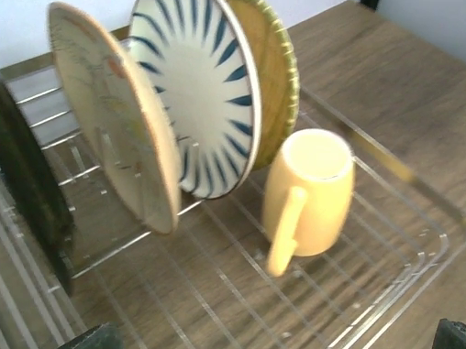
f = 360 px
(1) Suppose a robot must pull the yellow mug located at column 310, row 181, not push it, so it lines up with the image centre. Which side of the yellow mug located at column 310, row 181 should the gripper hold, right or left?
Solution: left
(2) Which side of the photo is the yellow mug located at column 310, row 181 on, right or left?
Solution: right
